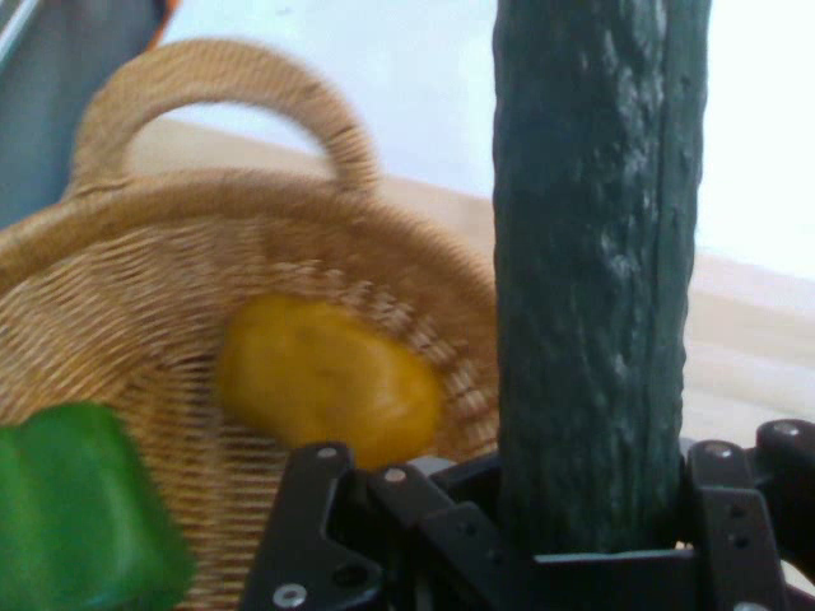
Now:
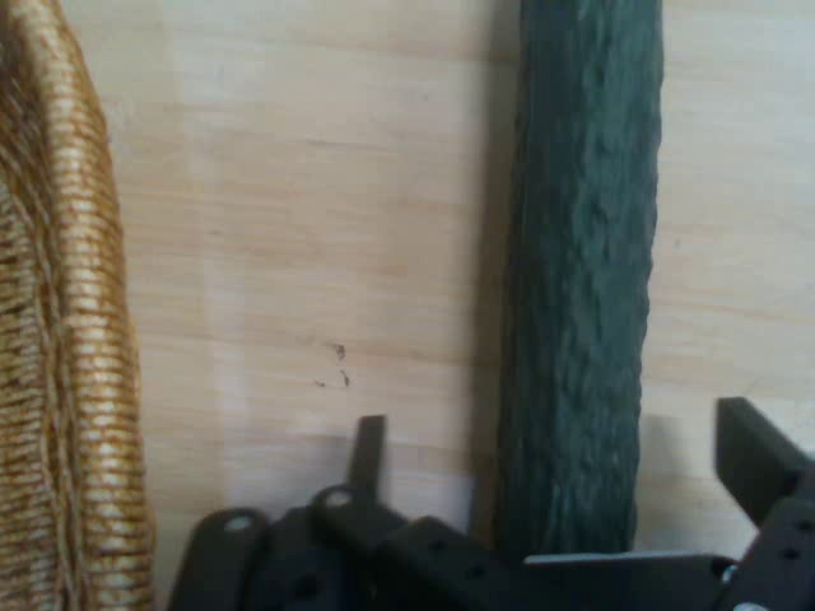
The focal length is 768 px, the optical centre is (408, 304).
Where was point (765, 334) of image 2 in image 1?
out of view
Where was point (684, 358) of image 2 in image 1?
out of view
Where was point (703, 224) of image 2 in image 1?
out of view
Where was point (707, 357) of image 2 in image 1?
out of view
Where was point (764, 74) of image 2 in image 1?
out of view
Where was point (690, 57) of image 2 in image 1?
out of view
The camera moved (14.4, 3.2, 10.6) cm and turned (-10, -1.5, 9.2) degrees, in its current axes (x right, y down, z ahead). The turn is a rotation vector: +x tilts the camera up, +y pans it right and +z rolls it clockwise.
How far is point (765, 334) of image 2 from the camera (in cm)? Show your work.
Same point in image 1: out of view, so can't triangulate
Depth ≈ 23.0 cm
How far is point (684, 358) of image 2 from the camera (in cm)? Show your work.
Same point in image 1: out of view, so can't triangulate
Depth ≈ 22.7 cm
